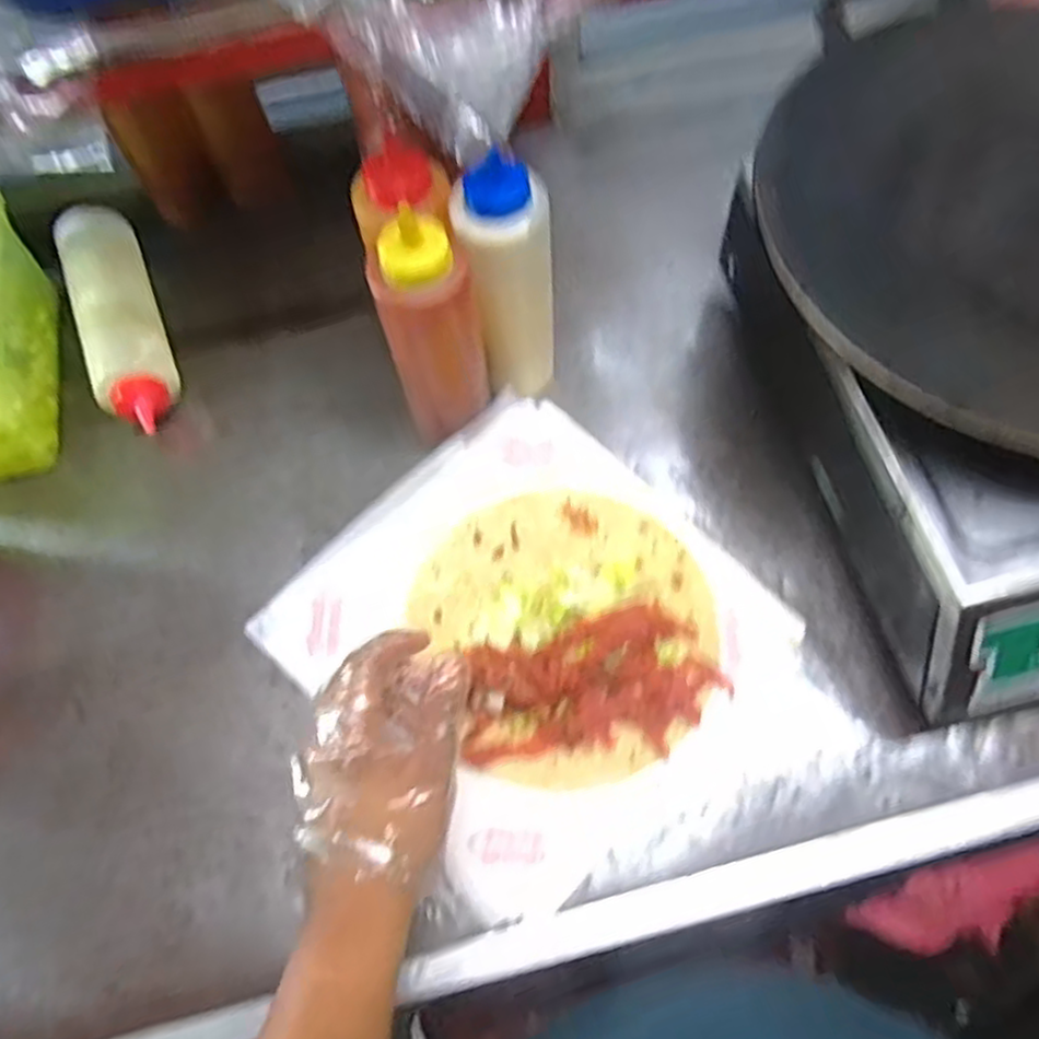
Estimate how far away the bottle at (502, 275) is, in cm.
51.9
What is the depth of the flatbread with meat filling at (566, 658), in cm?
51.6
